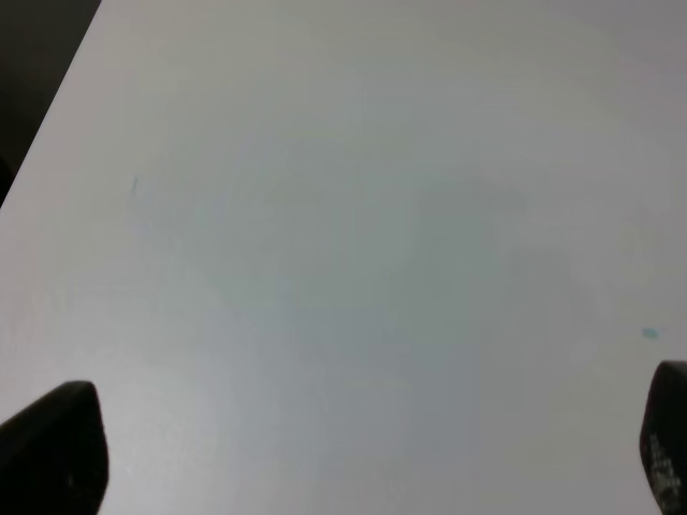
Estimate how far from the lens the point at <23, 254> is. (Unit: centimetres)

About 39.2cm.

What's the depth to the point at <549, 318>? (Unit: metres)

About 0.386m.

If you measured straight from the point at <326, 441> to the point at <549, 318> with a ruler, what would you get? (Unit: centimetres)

About 15.2cm.

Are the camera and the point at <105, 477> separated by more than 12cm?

No.

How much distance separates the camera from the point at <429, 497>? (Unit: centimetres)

About 32.2cm.

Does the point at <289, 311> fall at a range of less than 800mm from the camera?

Yes.

